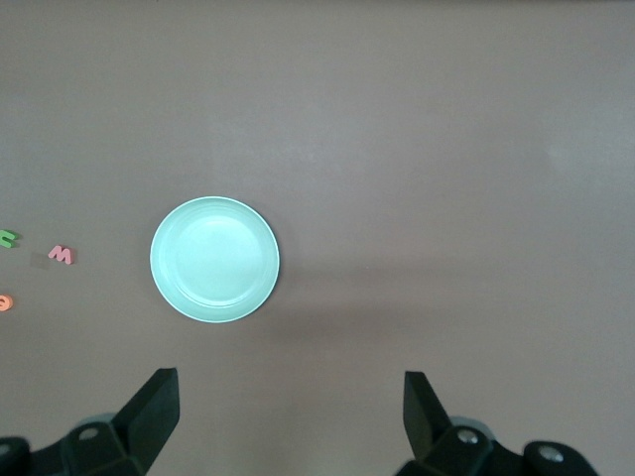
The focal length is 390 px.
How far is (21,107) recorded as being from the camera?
0.59 meters

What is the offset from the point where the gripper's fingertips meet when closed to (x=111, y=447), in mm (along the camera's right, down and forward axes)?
(-45, -4, -62)

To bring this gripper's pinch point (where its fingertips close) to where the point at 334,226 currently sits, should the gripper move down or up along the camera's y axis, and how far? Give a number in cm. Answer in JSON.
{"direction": "up", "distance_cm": 8.1}

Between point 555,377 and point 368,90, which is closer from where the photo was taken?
point 368,90

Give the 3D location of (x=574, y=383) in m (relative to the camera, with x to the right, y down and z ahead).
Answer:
(0.442, 0.250, 0.660)

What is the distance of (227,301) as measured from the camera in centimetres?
62.0

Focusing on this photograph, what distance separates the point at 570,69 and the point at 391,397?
1.999 feet

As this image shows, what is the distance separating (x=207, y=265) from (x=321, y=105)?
12.26 inches

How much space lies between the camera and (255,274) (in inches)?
24.33

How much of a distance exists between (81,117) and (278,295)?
0.41 m

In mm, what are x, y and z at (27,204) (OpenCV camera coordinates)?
(-464, -55, 603)

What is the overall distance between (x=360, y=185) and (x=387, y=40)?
0.754 feet

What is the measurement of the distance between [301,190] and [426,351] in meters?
0.34

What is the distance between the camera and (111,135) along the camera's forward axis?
0.60m

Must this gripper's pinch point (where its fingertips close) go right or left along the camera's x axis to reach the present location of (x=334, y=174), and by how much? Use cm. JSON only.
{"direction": "right", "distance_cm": 3.4}

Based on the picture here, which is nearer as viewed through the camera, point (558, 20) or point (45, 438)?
point (558, 20)

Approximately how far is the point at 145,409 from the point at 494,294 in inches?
24.63

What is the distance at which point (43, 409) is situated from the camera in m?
0.64

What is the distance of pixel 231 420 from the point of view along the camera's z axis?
648 mm

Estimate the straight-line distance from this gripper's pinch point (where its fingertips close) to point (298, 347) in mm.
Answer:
490

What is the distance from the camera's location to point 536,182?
62.4cm

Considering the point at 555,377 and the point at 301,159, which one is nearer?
the point at 301,159

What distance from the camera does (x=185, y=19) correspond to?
583 mm

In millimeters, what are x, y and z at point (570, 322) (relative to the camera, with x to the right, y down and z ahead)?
(426, 142, 648)

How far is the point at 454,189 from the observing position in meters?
0.62
